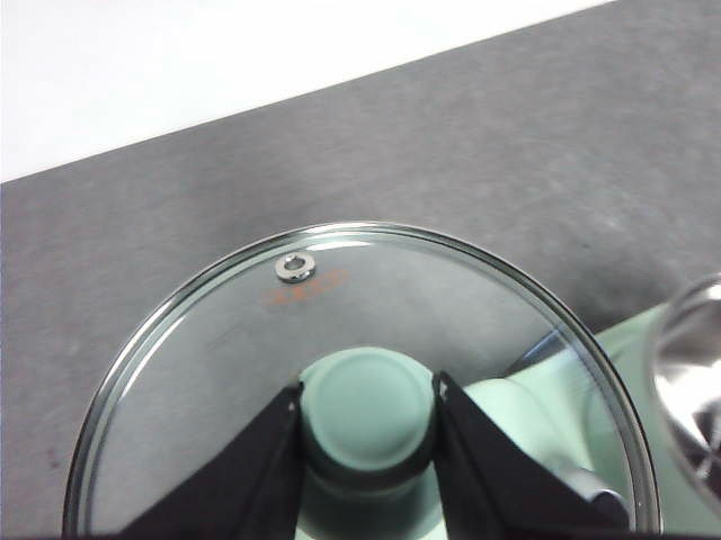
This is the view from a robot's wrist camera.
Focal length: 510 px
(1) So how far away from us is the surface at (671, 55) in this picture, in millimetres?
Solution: ~604 mm.
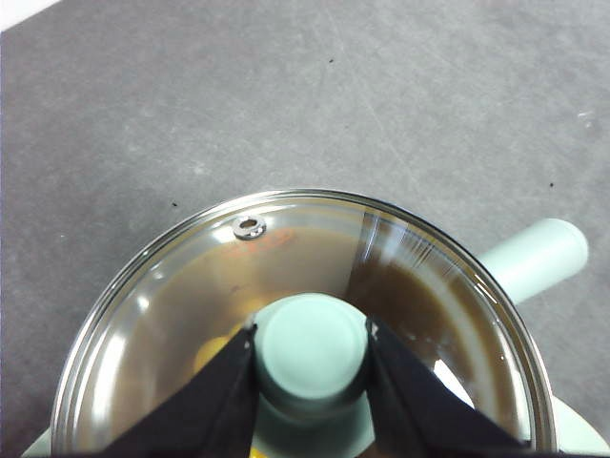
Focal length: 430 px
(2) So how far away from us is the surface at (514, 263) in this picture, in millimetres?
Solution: ~210 mm.
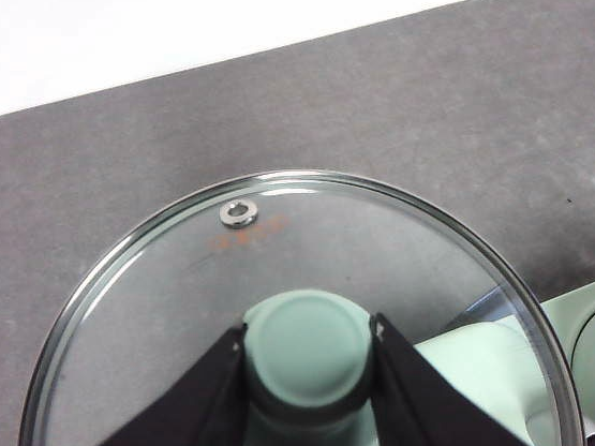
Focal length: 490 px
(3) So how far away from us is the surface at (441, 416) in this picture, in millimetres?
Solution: ~77 mm.
